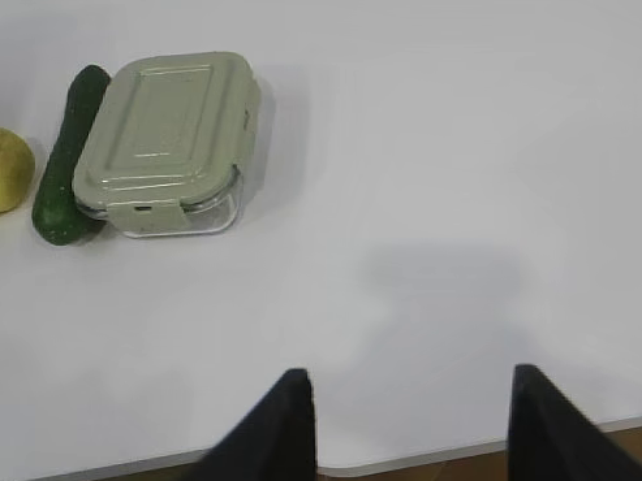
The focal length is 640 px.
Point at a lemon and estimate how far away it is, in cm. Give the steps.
Pixel: (8, 170)
Endpoints: (14, 133), (14, 208)
Span in pixels = 208 - 133 = 75 px
Real span ≈ 5.6 cm
Distance = focal length · real span / span in pixels = 640 · 5.6 / 75 = 47.8 cm
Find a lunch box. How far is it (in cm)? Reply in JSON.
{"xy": [167, 137], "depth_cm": 41.0}
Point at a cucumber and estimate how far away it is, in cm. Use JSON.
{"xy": [70, 159], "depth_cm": 43.5}
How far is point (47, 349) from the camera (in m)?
0.398
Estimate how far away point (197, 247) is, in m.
0.434
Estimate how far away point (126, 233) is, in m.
0.425
